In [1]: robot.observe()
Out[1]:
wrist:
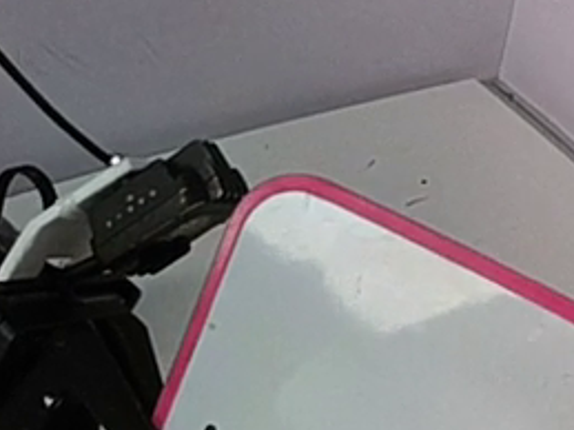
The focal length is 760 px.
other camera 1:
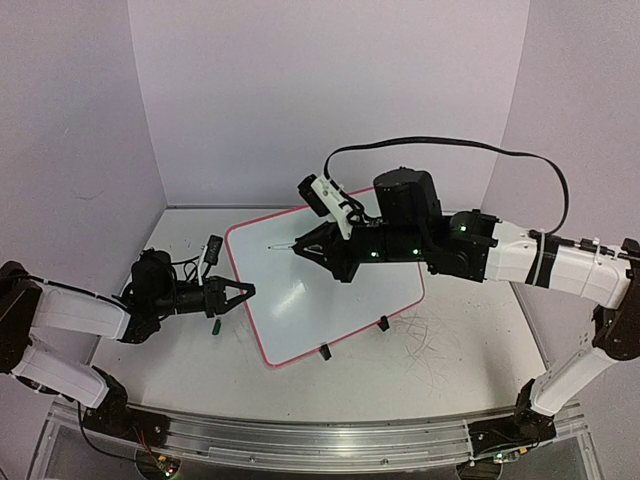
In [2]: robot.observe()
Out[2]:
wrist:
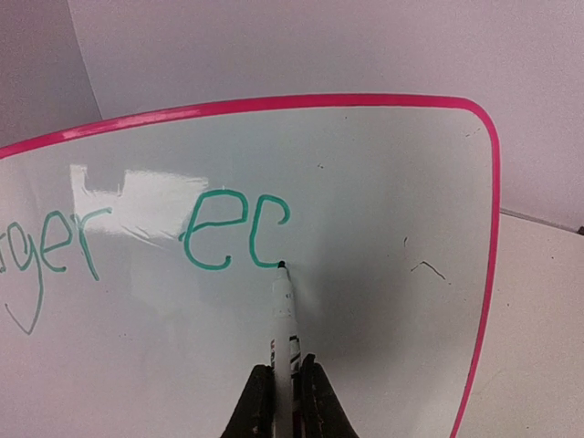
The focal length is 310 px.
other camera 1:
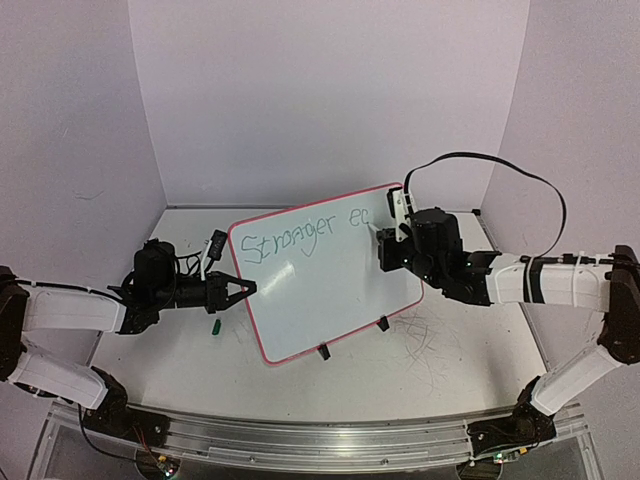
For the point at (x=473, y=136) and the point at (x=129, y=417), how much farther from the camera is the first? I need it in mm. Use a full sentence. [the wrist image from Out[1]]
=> The difference in camera distance, the point at (x=473, y=136) minus the point at (x=129, y=417), is 479 mm.
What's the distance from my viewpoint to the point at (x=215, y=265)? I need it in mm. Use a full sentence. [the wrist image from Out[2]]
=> The point at (x=215, y=265) lies at roughly 130 mm from the camera.
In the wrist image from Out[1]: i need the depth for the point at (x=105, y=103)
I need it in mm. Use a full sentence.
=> From where the picture was taken, the point at (x=105, y=103) is about 661 mm away.
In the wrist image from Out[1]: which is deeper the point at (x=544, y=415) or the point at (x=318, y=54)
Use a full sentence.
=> As for the point at (x=544, y=415) and the point at (x=318, y=54), the farther away is the point at (x=318, y=54).
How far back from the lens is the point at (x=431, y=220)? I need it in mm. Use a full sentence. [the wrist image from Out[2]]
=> The camera sees the point at (x=431, y=220) at a depth of 134 mm.
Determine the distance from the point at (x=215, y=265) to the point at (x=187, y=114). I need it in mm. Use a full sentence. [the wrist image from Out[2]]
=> The vector from the point at (x=215, y=265) to the point at (x=187, y=114) has a length of 64 mm.
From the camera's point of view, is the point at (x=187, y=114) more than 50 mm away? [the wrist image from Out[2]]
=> yes
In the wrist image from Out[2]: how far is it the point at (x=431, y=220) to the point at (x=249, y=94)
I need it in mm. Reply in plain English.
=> Straight-line distance, the point at (x=431, y=220) to the point at (x=249, y=94): 462 mm.
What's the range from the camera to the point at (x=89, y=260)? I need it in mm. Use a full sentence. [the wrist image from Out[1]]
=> Along the camera's viewing axis, the point at (x=89, y=260) is 272 mm out.
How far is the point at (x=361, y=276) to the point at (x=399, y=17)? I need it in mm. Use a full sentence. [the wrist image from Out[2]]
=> distance from the point at (x=361, y=276) to the point at (x=399, y=17) is roughly 379 mm
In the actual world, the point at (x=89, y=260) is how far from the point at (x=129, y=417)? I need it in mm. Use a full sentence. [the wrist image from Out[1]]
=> Measured in 3D, the distance from the point at (x=89, y=260) to the point at (x=129, y=417) is 60 mm.
